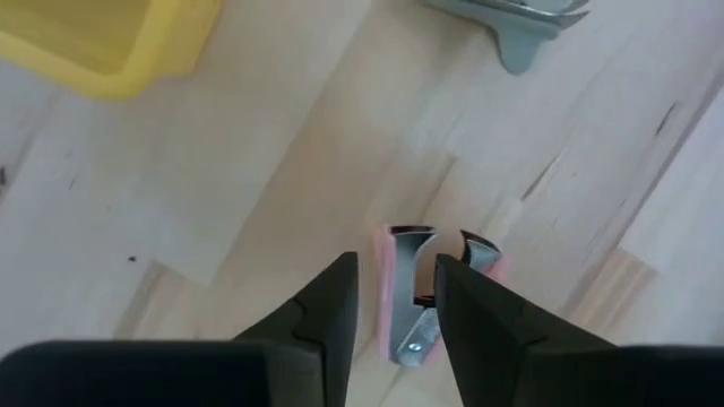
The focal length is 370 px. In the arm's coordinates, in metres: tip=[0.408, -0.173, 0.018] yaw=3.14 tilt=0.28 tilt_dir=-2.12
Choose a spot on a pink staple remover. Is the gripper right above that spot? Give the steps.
Pink staple remover: at (404, 299)
Where the gripper would land: (382, 250)
Gap right in the image: about 0.008 m
Gap up in the image: about -0.018 m
Image right, in the arm's axes = (cos(yaw), sin(yaw)) = (cos(3.14), sin(3.14)) = (-1.000, 0.002)
Image up, in the arm's axes = (-sin(yaw), cos(yaw)) = (-0.002, -1.000)
Move = gap right * image right + gap up * image up = 0.008 * (-1.000, 0.002) + (-0.018) * (-0.002, -1.000) = (-0.008, 0.018) m
New position = tip + move = (0.408, -0.173) + (-0.008, 0.018) = (0.400, -0.155) m
Length of the move = sqrt((-0.008)^2 + 0.018^2) = 0.01970 m
Lined up (within 0.02 m)? 0.01970 < 0.02, so yes
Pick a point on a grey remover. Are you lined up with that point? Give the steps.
Grey remover: at (515, 22)
Where the gripper would land: (382, 250)
Gap right in the image: about 0.043 m
Gap up in the image: about 0.079 m
Image right, in the arm's axes = (cos(yaw), sin(yaw)) = (cos(3.14), sin(3.14)) = (-1.000, 0.002)
Image up, in the arm's axes = (-sin(yaw), cos(yaw)) = (-0.002, -1.000)
Move = gap right * image right + gap up * image up = 0.043 * (-1.000, 0.002) + 0.079 * (-0.002, -1.000) = (-0.043, -0.079) m
New position = tip + move = (0.408, -0.173) + (-0.043, -0.079) = (0.365, -0.252) m
Length of the move = sqrt((-0.043)^2 + (-0.079)^2) = 0.090 m
Lined up (within 0.02 m)? 0.090 >= 0.02, so no
